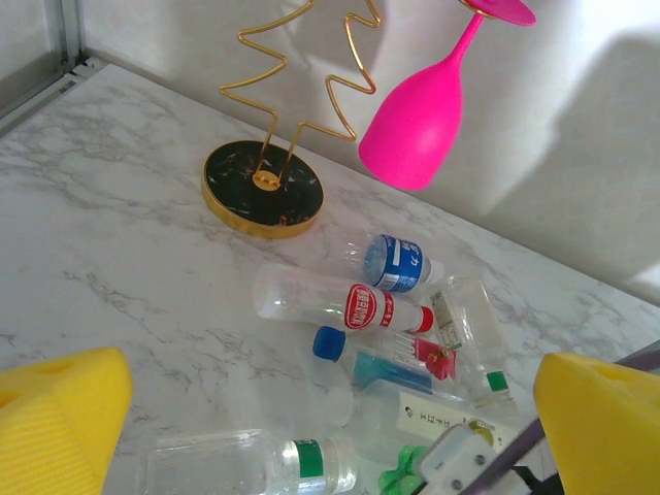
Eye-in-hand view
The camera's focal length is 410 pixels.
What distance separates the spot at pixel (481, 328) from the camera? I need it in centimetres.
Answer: 44.6 centimetres.
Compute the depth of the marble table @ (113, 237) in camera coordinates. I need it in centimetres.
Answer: 40.9 centimetres.
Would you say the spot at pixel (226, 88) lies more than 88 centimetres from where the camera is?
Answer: No.
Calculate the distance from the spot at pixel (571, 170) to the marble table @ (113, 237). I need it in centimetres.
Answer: 60.8 centimetres.
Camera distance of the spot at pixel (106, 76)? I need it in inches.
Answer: 21.7 inches.
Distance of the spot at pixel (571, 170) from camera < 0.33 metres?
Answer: No.
